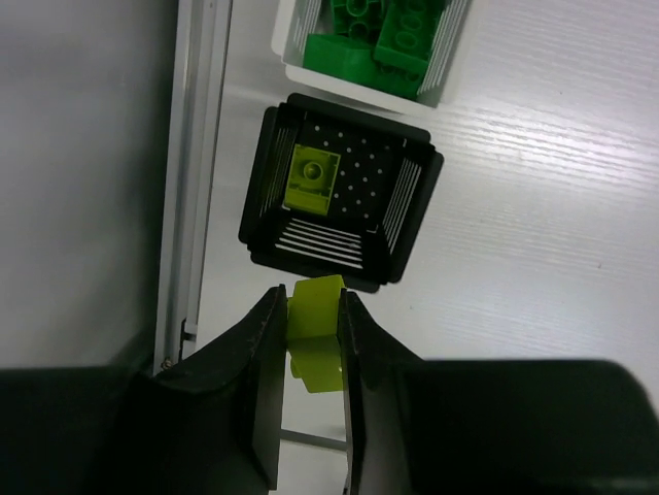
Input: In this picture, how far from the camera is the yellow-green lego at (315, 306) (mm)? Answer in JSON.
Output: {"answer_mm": 147}
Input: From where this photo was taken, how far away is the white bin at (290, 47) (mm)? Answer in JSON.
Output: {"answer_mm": 191}
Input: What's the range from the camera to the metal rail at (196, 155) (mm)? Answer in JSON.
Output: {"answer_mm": 335}
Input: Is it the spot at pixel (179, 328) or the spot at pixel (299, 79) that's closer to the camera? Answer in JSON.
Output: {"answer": "spot at pixel (299, 79)"}
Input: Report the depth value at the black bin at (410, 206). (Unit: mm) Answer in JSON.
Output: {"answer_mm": 201}
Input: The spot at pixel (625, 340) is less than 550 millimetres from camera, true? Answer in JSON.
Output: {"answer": true}
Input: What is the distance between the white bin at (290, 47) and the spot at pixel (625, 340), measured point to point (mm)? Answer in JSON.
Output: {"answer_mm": 335}
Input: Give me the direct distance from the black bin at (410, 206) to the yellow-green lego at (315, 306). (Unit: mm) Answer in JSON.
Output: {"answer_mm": 82}
